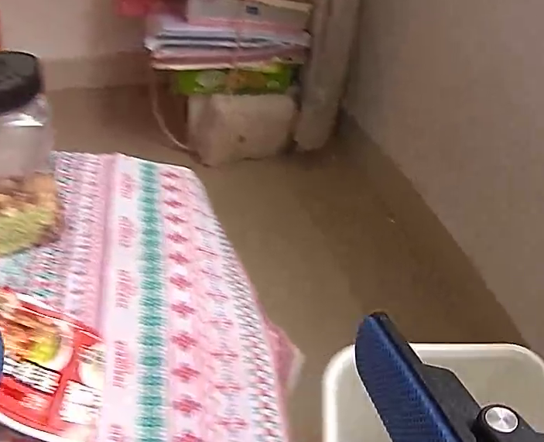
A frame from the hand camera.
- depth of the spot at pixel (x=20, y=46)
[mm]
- From the viewpoint of this photo, the spot at pixel (x=20, y=46) is 1086 mm away.
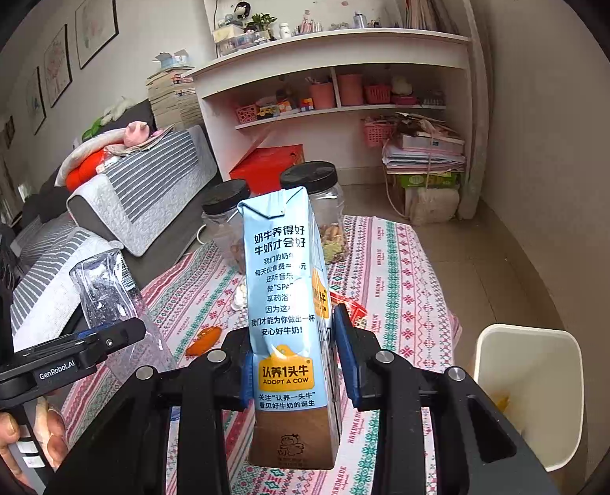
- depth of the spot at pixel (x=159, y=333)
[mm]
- From the viewpoint of this photo, the spot at pixel (x=159, y=333) is 176 mm away.
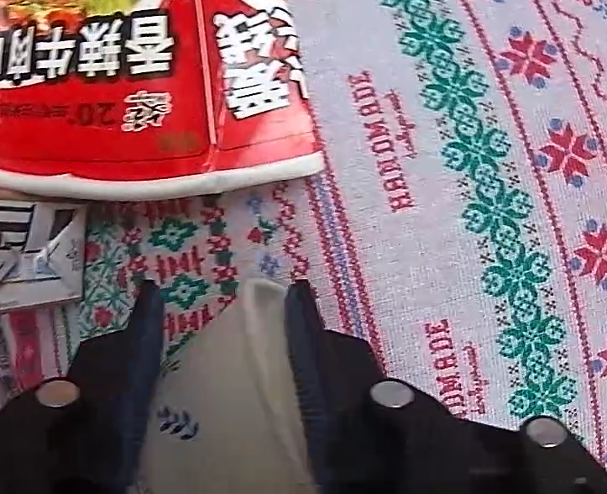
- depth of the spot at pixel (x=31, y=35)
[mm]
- From the viewpoint of this photo, the spot at pixel (x=31, y=35) is 115 mm away.
